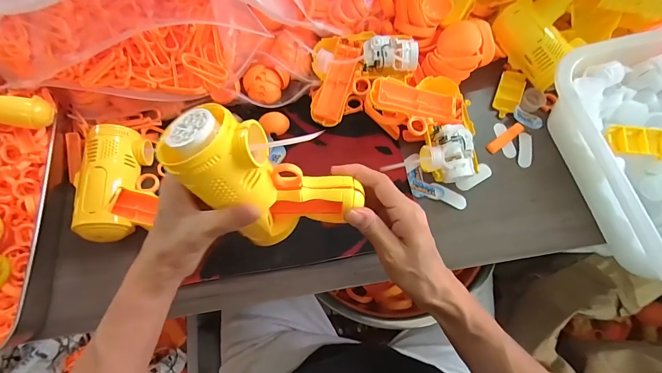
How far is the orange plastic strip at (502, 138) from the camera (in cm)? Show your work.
Edge pixels: (488, 152), (521, 124)
Real span ≈ 5.8 cm
Span in the image = √((521 - 488)² + (152 - 124)²) = 43 px
Focal length ≈ 320 px
Depth = focal length · real span / span in the image = 320 · 5.8 / 43 = 43.2 cm
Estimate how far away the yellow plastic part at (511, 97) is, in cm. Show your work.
Edge pixels: (516, 71), (500, 118)
Real span ≈ 6.9 cm
Span in the image = √((516 - 500)² + (118 - 71)²) = 50 px
Depth = focal length · real span / span in the image = 320 · 6.9 / 50 = 44.2 cm
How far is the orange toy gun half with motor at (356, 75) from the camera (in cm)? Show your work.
Edge pixels: (312, 68), (416, 68)
Real span ≈ 13.9 cm
Span in the image = 416 - 312 = 104 px
Depth = focal length · real span / span in the image = 320 · 13.9 / 104 = 42.8 cm
